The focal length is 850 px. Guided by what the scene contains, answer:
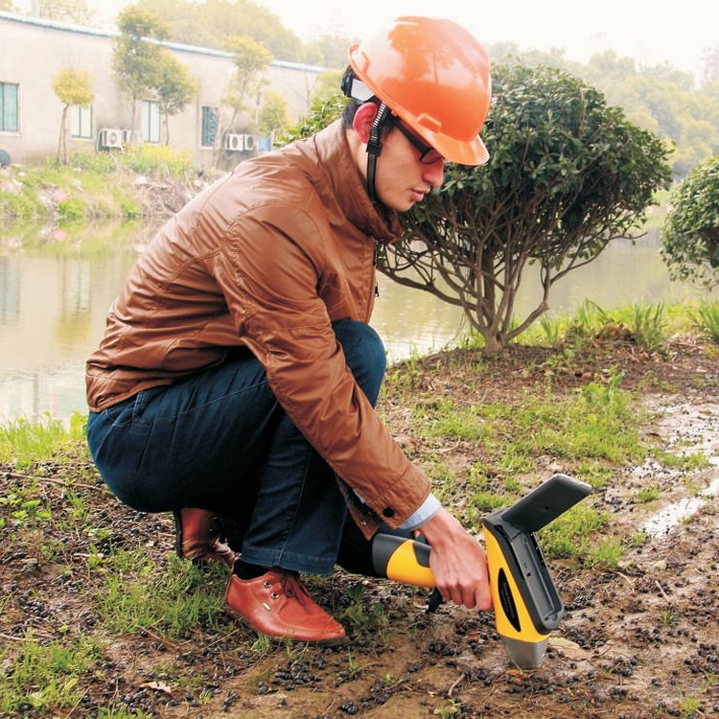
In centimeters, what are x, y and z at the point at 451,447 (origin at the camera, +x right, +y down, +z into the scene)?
(38, 36, 353)

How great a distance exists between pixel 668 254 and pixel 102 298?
19.5 feet

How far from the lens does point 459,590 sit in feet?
6.38

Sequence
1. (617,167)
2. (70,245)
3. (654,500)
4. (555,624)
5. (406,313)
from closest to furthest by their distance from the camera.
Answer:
1. (555,624)
2. (654,500)
3. (617,167)
4. (406,313)
5. (70,245)

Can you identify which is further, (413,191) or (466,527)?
(466,527)

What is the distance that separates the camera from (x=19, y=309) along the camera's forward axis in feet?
27.9

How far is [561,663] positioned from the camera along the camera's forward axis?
6.62 ft

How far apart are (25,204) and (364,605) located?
2014 centimetres

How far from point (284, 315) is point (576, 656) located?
3.56ft

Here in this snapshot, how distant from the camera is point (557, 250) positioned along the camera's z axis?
16.2 feet

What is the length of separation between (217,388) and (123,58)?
2832 centimetres

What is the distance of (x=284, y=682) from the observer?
1907mm

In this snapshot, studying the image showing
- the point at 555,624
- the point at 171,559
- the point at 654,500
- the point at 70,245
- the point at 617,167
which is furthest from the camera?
the point at 70,245

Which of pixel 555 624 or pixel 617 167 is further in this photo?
pixel 617 167

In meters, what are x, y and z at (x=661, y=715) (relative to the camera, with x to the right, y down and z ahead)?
(0.64, 0.75, 1.80)

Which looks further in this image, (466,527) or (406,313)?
(406,313)

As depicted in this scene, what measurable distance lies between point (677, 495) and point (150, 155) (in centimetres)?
2428

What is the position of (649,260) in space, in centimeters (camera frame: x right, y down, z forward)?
(581, -199, 1708)

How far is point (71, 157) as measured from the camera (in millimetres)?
25797

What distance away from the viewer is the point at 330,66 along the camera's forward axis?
152ft

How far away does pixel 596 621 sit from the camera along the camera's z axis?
2229 millimetres

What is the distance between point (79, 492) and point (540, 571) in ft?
5.35

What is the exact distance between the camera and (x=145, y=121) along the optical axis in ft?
101
